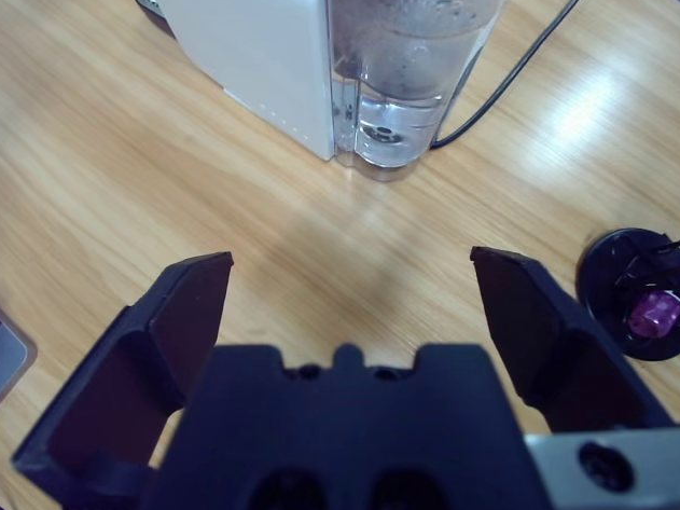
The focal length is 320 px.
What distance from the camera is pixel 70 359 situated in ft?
0.821

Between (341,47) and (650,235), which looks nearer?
(341,47)

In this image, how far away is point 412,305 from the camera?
260 millimetres

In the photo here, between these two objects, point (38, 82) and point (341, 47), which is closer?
point (341, 47)

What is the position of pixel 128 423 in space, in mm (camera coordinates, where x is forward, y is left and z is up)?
(69, 46, -37)

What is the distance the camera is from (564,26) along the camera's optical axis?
329 mm

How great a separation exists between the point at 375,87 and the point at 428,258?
0.139m

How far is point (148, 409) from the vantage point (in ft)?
0.249

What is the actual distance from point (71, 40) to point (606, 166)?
0.537 meters

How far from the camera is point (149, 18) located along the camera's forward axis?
0.333 meters

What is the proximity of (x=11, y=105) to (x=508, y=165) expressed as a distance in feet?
1.568

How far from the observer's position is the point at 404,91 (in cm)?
18.6

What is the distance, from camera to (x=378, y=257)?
27.0 centimetres

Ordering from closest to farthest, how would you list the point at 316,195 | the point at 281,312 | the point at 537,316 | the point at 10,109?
the point at 537,316, the point at 281,312, the point at 316,195, the point at 10,109

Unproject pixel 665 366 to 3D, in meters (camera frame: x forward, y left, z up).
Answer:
(0.245, -0.267, -0.091)

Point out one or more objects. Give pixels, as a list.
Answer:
- black cable (511, 77)

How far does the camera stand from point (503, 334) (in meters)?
0.096

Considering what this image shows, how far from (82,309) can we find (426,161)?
0.317 metres
